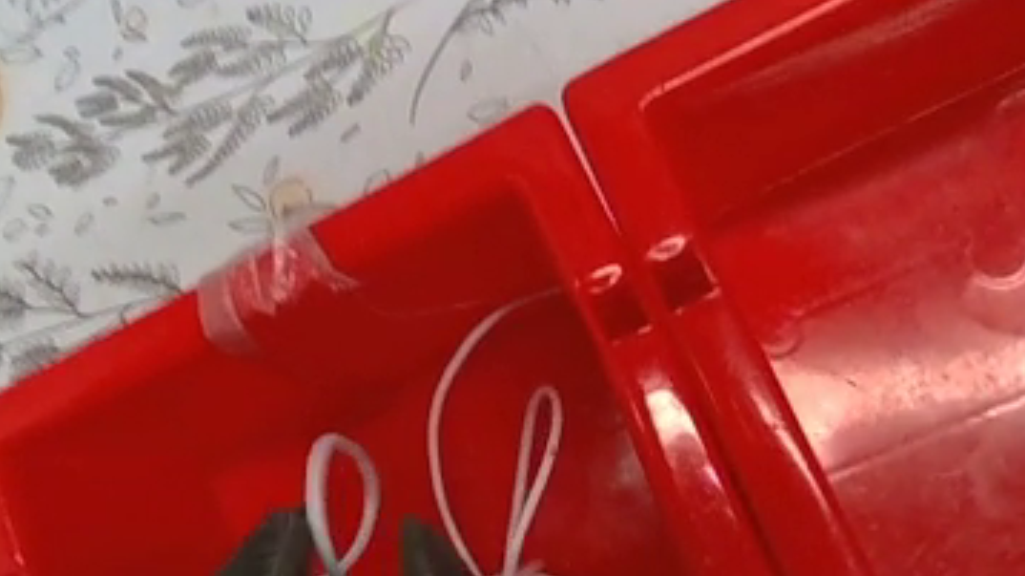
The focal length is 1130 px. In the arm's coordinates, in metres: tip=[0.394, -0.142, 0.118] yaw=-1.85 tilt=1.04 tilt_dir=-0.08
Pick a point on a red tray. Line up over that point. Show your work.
Red tray: at (911, 285)
Spot straight below the gripper: (501, 547)
Offset right in the image ≈ 0.081 m
Offset up in the image ≈ 0.050 m
Image right, in the arm's axes = (cos(yaw), sin(yaw)) = (cos(-1.85), sin(-1.85)) = (-0.276, -0.961)
Image up, in the arm's axes = (-sin(yaw), cos(yaw)) = (0.961, -0.276)
Move = offset right × image right + offset up × image up = 0.081 × (-0.276, -0.961) + 0.050 × (0.961, -0.276) = (0.026, -0.092) m
New position = tip + move = (0.394, -0.142) + (0.026, -0.092) = (0.420, -0.234) m
Distance to move = √(0.026² + (-0.092)²) = 0.096 m
Lined up to begin with (within 0.02 m)? 0.096 ≥ 0.02, so no
